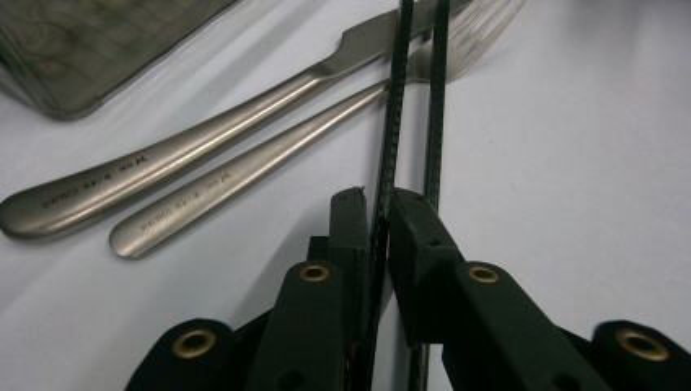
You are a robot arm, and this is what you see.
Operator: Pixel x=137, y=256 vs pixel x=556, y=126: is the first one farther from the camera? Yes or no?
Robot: no
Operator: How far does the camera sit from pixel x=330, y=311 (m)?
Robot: About 0.058 m from the camera.
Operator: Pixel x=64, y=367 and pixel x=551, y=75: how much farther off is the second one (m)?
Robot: 0.092 m more distance.
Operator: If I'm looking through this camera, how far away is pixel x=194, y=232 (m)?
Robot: Estimated at 0.107 m.
